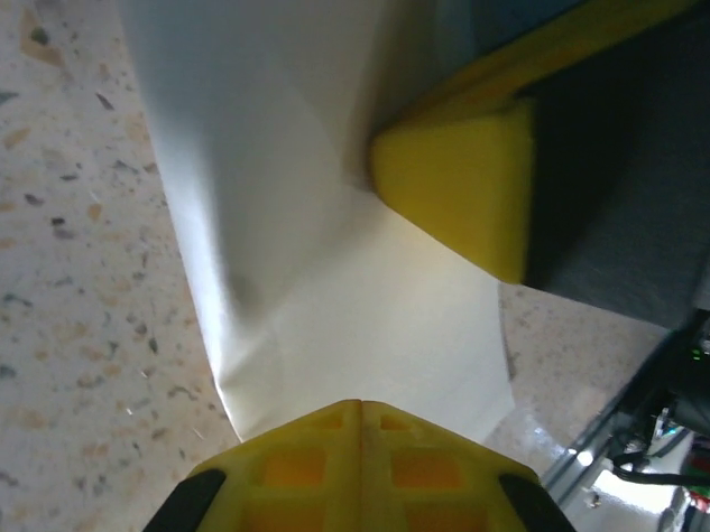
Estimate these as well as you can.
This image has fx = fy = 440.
- Which object has the greater depth, the point at x=277, y=250 or the point at x=104, y=199?
= point at x=277, y=250
- Tell me how far into the scene the point at x=324, y=171 sits, measured from the camera. Report lengths in centimeters. Just the number.
= 9.2
- depth check: the point at x=445, y=373 beyond the point at x=215, y=367?
= yes
- Which has the larger depth value, the point at x=61, y=428 or the point at x=655, y=479?
= point at x=655, y=479
- How much distance lies between the point at x=445, y=373 and the point at x=215, y=367, point to point in centimeters? Just the number.
= 8.2
- How far does the point at x=61, y=428 sit from the point at x=277, y=250 in centimeters? Just the number.
= 4.8
- What distance is there between the point at x=104, y=199 and the point at x=324, y=171 in centimeters? Just the number.
= 4.2
